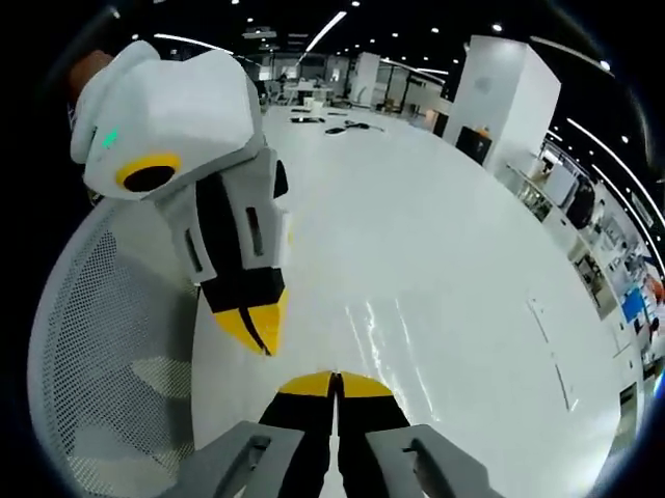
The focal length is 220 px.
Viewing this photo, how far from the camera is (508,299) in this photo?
0.32m

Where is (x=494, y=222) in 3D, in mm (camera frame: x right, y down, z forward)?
(478, -135, 517)

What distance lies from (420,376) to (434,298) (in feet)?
0.41

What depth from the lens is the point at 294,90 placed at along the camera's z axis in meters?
3.58

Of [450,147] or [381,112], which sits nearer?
[450,147]

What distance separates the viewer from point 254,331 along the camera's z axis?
15.0cm

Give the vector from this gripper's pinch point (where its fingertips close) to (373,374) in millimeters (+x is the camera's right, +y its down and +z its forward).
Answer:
(33, 62, 92)

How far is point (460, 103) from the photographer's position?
1.89 meters

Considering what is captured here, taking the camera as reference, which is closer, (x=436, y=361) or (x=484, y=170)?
(x=436, y=361)

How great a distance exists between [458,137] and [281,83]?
4.28 m

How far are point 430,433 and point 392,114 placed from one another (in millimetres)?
6536

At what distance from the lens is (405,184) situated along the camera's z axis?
537 mm

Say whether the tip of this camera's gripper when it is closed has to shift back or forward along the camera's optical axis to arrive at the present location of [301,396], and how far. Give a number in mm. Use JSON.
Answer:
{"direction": "back", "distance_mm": 48}

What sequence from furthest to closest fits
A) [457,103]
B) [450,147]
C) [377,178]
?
[457,103], [450,147], [377,178]

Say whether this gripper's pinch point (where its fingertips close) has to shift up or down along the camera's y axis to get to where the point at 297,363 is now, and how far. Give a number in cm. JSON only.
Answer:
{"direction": "down", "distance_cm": 4.7}

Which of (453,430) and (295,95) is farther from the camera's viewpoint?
(295,95)

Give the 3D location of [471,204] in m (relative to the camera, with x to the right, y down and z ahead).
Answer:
(0.418, -0.191, 0.552)

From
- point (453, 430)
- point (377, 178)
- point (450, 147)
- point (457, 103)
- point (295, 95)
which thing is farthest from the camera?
point (295, 95)

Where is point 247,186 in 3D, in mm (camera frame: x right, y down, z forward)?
(-45, -43, 104)

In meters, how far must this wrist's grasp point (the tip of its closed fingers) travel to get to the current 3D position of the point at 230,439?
0.09

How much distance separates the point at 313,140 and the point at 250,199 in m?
0.69

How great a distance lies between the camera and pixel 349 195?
0.44 meters

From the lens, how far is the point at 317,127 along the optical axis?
0.82 m

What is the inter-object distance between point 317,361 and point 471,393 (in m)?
0.20

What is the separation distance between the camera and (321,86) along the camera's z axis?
152.97 inches

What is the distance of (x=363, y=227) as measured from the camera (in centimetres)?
37.9

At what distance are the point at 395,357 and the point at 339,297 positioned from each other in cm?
10.3
